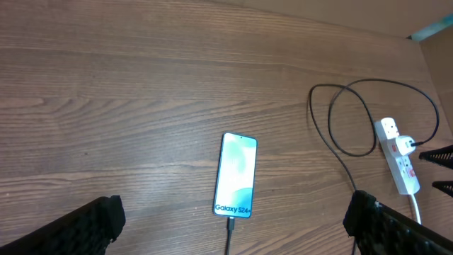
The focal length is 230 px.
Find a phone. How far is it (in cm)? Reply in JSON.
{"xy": [233, 200], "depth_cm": 43.3}
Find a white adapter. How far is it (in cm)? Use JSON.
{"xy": [395, 144], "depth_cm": 59.4}
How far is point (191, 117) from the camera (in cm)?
45.4
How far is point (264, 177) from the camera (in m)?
0.478
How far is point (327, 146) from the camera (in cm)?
56.4
